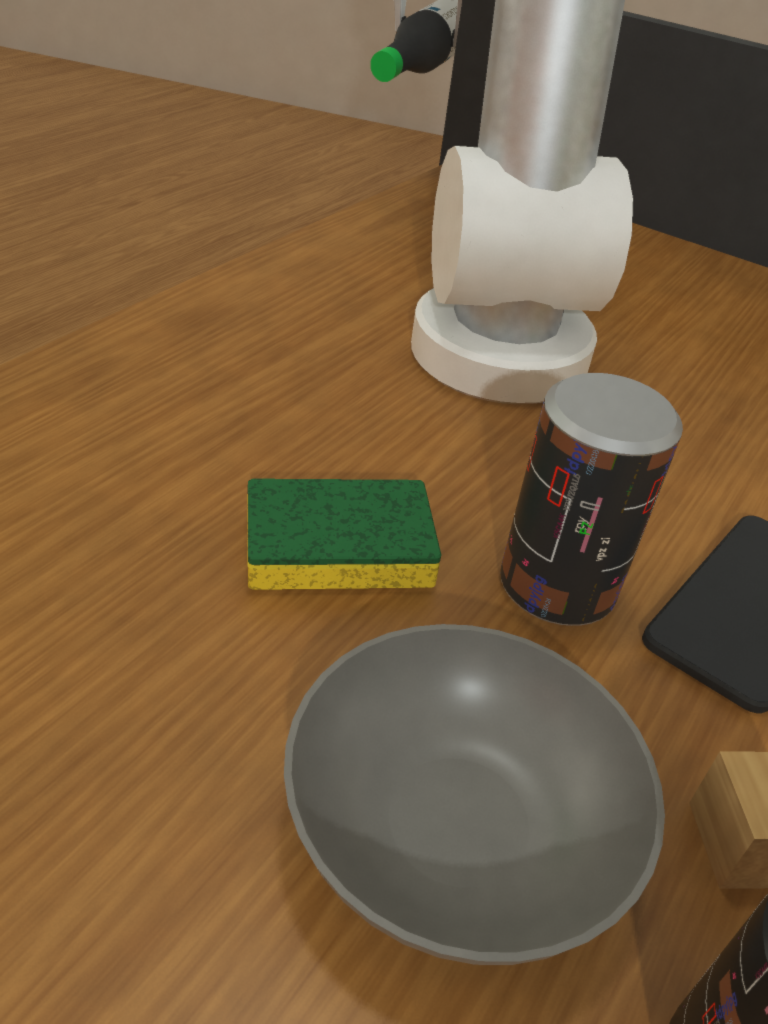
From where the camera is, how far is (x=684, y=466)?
0.60m

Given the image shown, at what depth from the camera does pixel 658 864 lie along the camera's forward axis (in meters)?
0.38

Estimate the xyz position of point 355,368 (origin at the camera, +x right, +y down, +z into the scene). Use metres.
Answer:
(-0.021, -0.105, 0.656)

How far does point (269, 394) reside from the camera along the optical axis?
24.35 inches

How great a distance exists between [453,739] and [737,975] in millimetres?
165

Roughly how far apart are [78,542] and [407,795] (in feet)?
0.76

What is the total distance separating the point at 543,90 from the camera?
54.7 centimetres

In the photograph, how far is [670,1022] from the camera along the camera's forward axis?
12.73 inches

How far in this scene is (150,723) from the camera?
0.41 m

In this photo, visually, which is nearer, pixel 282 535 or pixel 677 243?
pixel 282 535

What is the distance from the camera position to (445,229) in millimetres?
619

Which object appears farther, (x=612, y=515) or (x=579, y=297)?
(x=579, y=297)

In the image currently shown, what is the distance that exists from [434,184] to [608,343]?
0.34 metres

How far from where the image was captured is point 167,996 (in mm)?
320

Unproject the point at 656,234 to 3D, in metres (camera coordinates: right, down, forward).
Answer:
(0.278, -0.284, 0.912)

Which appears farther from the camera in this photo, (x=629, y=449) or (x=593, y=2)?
(x=593, y=2)

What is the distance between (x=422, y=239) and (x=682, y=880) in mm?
630
